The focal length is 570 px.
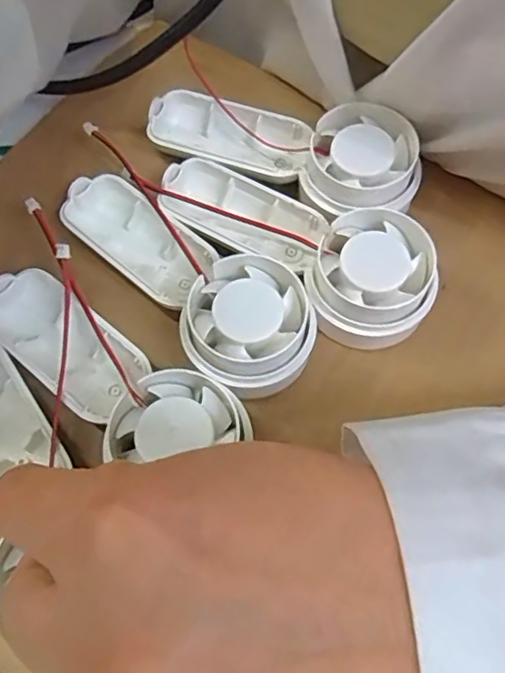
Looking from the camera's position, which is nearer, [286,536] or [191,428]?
[286,536]

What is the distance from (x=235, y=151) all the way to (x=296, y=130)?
0.03 meters

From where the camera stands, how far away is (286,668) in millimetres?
107

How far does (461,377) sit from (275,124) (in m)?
0.13

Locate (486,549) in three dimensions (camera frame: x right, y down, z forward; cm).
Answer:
(4.9, 4.5, 12.0)

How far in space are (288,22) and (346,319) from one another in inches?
5.61

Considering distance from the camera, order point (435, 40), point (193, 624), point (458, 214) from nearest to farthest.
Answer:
point (193, 624)
point (435, 40)
point (458, 214)

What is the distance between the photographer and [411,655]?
0.12 metres

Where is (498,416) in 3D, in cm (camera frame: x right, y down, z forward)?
(7.2, 2.4, 16.8)

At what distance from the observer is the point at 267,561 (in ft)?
0.37

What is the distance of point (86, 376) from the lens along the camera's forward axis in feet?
0.67

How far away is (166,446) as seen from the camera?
17.5 centimetres

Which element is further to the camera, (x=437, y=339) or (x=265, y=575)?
(x=437, y=339)

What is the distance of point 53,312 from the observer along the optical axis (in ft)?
0.70

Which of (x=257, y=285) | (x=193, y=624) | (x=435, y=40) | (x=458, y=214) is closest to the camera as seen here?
(x=193, y=624)

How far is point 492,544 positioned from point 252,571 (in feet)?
0.17

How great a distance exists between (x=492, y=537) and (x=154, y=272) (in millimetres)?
152

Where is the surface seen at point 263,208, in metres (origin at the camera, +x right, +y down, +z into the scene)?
(0.004, -0.052, 0.231)

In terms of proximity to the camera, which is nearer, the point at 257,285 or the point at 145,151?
the point at 257,285

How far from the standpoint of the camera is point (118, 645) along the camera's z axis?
10.1 centimetres

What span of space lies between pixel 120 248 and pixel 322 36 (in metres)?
0.11

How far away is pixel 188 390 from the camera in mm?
192

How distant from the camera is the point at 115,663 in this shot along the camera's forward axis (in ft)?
0.33
